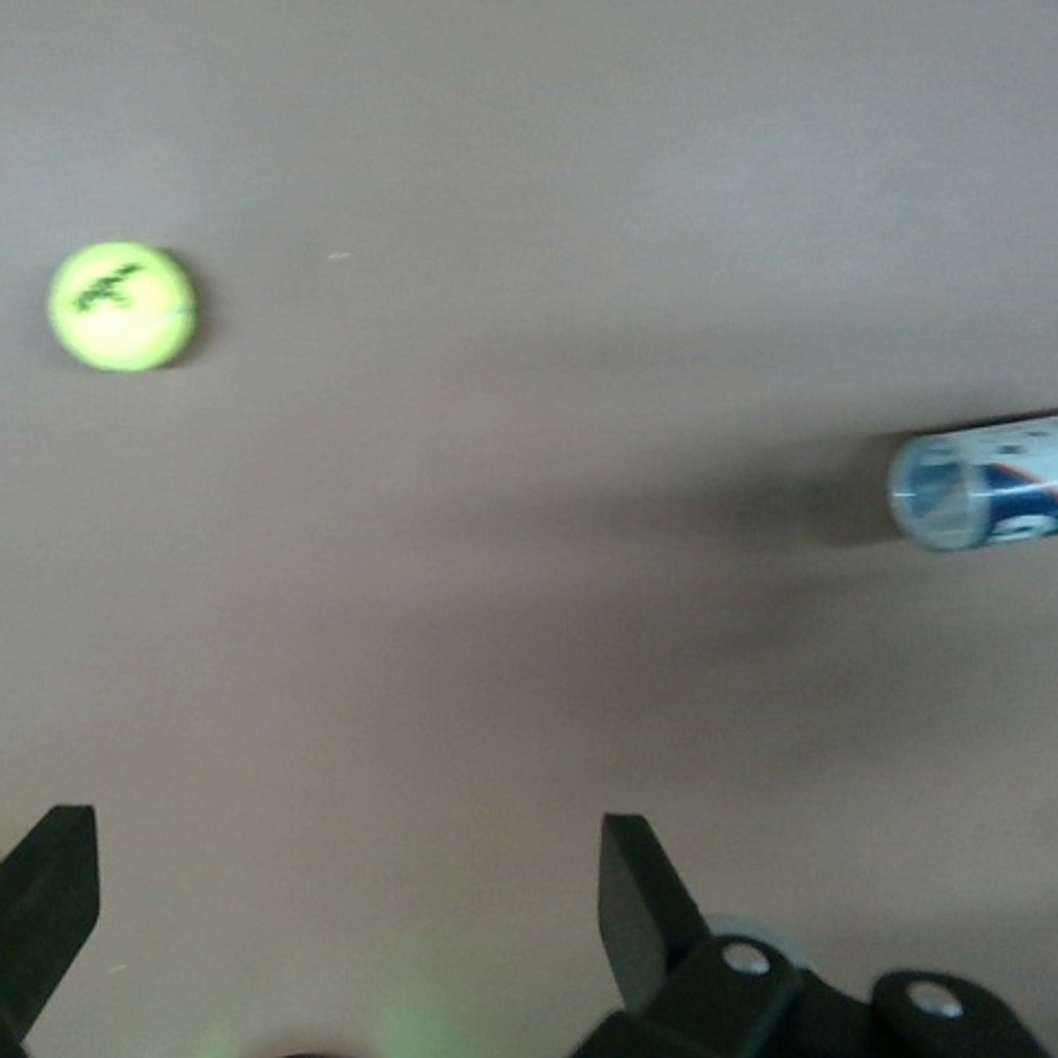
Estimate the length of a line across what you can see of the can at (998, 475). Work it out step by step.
True span ≈ 6.9 cm
Edge pixels: (991, 427), (1009, 540)
Apparent span = √((1009 − 991)² + (540 − 427)²) = 114 px
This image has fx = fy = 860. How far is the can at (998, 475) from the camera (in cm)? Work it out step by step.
Depth = focal length × true span / apparent span = 860 × 6.9 / 114 = 52.1 cm
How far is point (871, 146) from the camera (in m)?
0.498
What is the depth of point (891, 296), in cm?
52.5
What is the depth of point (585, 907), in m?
0.638
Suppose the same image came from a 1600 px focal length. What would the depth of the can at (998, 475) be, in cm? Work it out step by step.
Depth = focal length × true span / apparent span = 1600 × 6.9 / 114 = 96.8 cm
